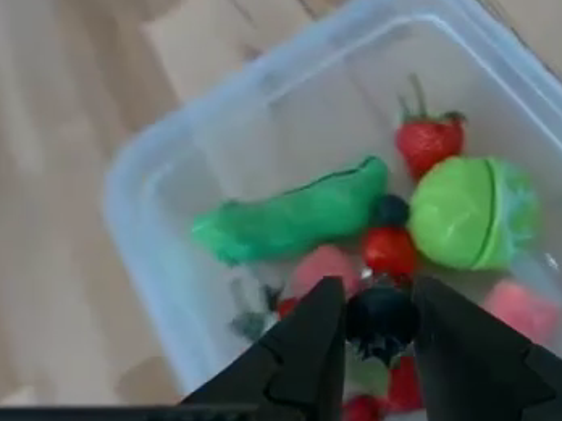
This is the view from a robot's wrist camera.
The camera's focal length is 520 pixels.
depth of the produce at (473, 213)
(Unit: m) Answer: 0.199 meters
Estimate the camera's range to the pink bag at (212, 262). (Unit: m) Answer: I can't spot any pink bag.
